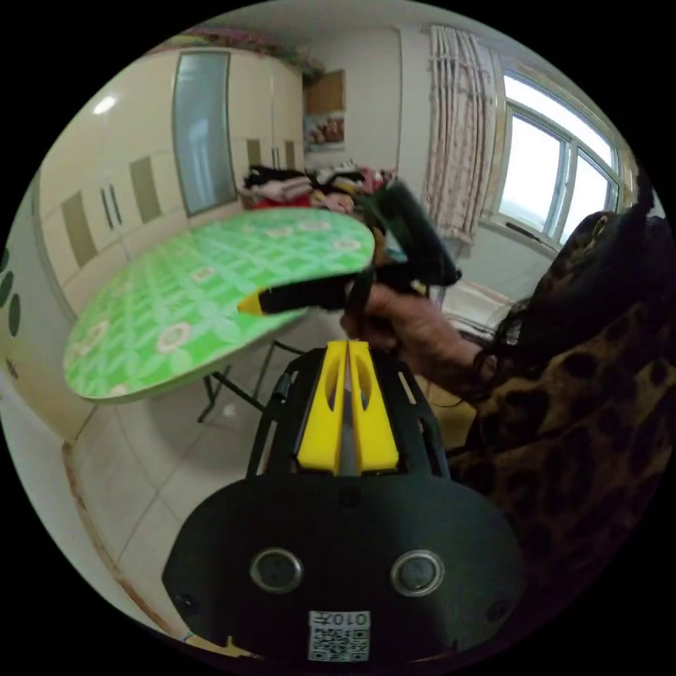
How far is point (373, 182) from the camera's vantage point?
6.493 feet

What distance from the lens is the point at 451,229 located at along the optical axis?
1.78 meters
